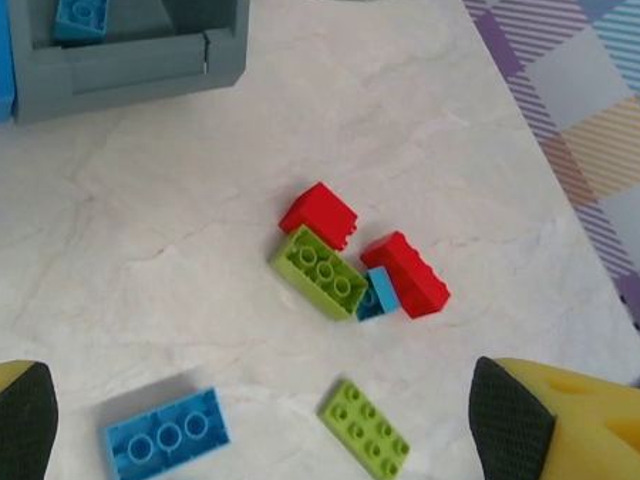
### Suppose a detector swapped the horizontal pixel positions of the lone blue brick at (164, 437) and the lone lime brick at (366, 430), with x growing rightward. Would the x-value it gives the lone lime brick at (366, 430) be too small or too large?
too small

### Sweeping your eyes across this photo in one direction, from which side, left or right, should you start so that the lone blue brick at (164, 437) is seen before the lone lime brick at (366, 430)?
left

